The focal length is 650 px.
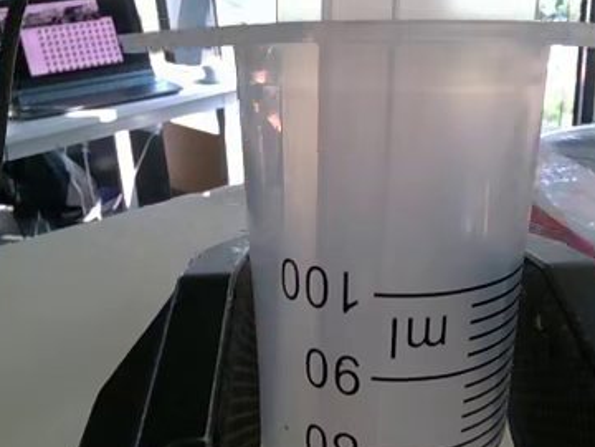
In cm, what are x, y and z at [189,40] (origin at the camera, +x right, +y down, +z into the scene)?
(-1.1, -1.9, 6.8)

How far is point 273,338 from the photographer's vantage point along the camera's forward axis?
0.08m

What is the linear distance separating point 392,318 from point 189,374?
2.3 centimetres

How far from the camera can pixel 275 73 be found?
0.07 metres

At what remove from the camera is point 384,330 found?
71 mm

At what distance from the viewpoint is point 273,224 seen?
7.6 cm

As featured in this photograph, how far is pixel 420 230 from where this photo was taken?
2.70 inches

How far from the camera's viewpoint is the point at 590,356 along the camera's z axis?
0.06 m

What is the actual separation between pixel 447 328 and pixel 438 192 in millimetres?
15

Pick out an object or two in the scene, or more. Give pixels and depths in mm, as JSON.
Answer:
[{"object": "syringe", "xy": [376, 379], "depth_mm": 73}]

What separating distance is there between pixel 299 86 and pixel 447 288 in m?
0.03

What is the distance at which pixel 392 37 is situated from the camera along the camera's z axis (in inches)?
2.51

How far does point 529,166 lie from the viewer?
0.07 metres

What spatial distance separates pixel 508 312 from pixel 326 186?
0.03m

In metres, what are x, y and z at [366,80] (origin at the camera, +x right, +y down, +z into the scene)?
(0.007, -0.014, 0.066)
